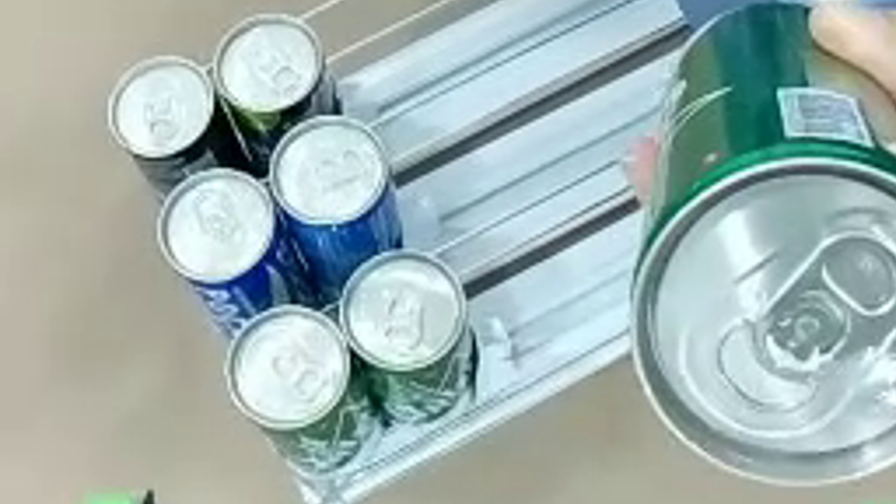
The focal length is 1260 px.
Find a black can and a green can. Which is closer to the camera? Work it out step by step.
Black can: at (169, 117), depth ≈ 57.4 cm
Green can: at (806, 292), depth ≈ 23.6 cm
Compare the depths: 23.6 < 57.4
Closer: green can
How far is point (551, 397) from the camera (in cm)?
64.0
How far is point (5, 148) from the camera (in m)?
0.714
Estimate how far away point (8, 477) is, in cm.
63.6
